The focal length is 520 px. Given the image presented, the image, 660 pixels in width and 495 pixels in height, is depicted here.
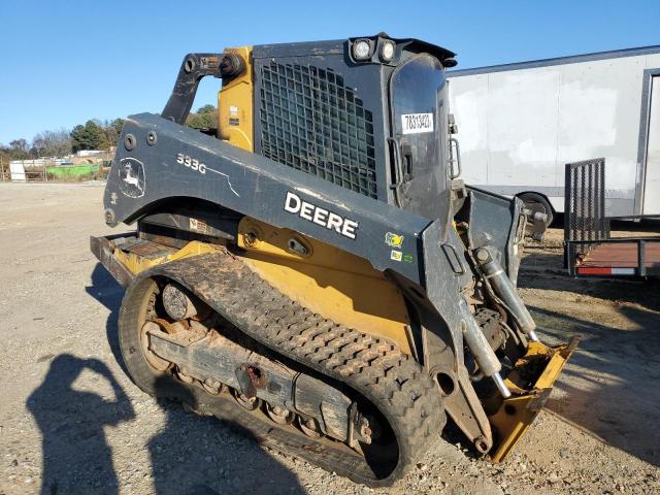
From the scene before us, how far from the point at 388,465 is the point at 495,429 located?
73 centimetres

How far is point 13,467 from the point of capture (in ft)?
10.7

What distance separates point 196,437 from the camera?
3.56 m

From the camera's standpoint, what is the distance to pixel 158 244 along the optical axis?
423 centimetres

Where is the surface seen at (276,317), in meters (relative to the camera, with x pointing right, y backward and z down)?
(-0.33, -3.18, 0.43)

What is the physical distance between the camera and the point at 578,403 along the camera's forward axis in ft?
13.0

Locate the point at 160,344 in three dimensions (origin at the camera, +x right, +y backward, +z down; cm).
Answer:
(-127, -387, 73)

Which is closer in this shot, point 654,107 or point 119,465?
point 119,465

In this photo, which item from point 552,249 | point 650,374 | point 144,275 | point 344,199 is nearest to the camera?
point 344,199

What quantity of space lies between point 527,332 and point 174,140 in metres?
2.86

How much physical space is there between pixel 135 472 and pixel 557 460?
8.68 feet

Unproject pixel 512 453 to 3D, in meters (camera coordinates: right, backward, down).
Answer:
(1.17, -3.34, 1.33)

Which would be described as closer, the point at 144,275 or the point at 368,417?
the point at 368,417

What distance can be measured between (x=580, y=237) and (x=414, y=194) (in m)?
4.33

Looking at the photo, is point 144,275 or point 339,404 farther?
point 144,275

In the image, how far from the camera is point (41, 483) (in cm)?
313

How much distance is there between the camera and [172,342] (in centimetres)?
375

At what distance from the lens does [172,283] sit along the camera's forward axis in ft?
12.1

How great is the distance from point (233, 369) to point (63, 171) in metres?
39.0

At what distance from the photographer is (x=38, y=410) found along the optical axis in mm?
3945

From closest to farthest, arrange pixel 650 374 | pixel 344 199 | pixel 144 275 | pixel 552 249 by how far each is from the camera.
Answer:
1. pixel 344 199
2. pixel 144 275
3. pixel 650 374
4. pixel 552 249

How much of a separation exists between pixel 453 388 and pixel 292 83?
2103 mm

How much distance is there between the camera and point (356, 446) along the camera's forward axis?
3137 millimetres
